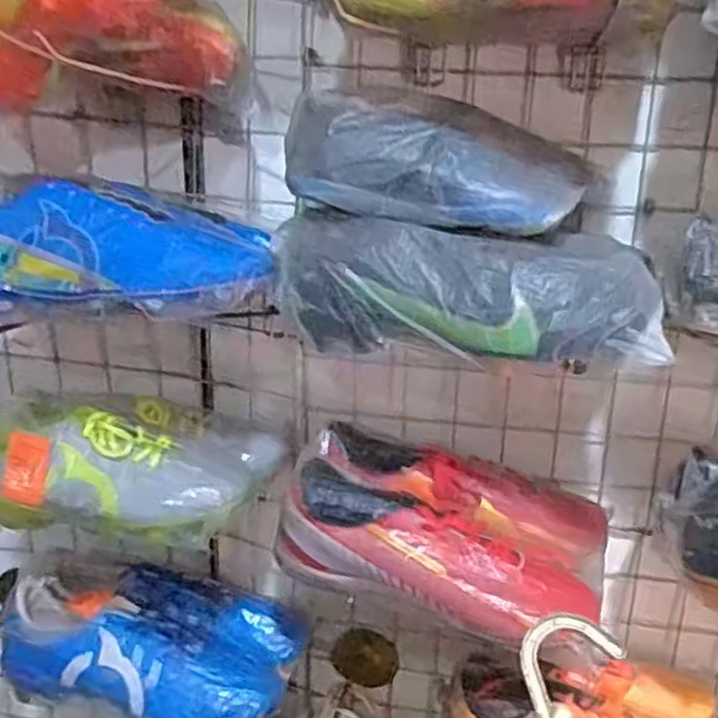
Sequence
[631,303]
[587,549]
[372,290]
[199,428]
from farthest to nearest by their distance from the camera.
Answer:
[199,428] > [587,549] > [372,290] > [631,303]

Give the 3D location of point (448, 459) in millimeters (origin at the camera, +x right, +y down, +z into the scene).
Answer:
(78, 87, 649)

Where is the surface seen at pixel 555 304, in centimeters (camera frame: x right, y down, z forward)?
(13.3, -3.6, 51.0)

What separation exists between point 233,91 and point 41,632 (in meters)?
0.512

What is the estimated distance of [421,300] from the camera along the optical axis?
0.541 metres

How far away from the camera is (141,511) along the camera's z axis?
2.047 ft

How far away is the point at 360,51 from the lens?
0.680 m

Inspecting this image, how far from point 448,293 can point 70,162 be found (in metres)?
0.434

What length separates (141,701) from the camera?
2.154 ft

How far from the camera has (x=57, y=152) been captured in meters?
0.776

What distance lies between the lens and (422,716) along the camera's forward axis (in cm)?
81.3

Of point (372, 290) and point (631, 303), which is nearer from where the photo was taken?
point (631, 303)

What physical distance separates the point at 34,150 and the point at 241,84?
0.777ft

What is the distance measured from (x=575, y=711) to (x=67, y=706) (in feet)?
2.157

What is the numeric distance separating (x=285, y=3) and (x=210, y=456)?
0.392m

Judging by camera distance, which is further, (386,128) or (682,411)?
(682,411)

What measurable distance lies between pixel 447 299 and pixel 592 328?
10.2 cm

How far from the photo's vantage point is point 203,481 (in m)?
0.636

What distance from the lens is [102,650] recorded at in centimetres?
67.7

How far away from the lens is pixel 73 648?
694mm

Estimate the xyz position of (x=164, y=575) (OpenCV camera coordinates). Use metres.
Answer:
(-0.192, 0.218, 0.768)

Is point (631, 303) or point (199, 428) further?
point (199, 428)

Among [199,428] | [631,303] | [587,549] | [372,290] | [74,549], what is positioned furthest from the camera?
[74,549]
